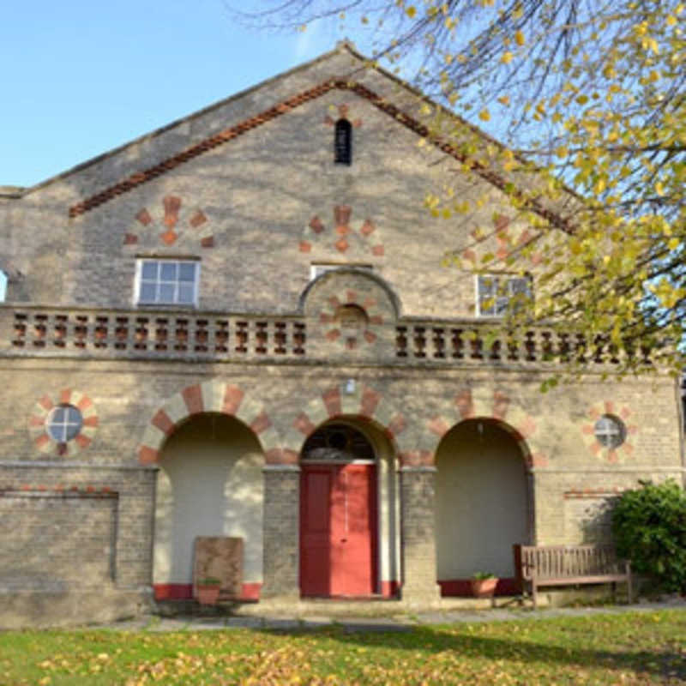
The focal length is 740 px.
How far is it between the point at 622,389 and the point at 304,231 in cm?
715

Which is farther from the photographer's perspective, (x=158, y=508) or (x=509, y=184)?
(x=158, y=508)

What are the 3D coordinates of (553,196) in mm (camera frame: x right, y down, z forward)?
(2182, -1515, 7688)

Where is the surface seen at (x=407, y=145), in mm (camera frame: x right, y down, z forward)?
(1461, -4459, 16734)

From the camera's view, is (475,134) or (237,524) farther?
(237,524)

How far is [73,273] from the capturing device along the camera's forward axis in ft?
49.7

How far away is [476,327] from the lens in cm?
1375

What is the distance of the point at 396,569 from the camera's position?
14117mm

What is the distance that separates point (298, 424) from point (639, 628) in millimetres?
6225

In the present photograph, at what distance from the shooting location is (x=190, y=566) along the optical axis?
13.9 metres

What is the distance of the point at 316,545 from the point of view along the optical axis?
14.1 meters

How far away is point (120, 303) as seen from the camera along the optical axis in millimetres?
15055

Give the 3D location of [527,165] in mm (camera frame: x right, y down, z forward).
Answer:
(1939, -1867, 7781)

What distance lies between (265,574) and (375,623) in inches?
80.1

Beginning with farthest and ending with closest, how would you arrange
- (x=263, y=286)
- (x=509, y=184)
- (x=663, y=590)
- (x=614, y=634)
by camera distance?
(x=263, y=286) > (x=663, y=590) > (x=614, y=634) > (x=509, y=184)

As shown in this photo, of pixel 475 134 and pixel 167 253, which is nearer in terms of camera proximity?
pixel 475 134

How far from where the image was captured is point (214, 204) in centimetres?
1581

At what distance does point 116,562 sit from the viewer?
12.2 meters

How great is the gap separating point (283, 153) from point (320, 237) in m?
2.08

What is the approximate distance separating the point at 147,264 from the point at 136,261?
22 cm

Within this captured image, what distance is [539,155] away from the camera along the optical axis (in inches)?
311

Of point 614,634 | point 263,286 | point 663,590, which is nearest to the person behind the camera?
point 614,634

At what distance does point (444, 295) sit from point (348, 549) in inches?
222
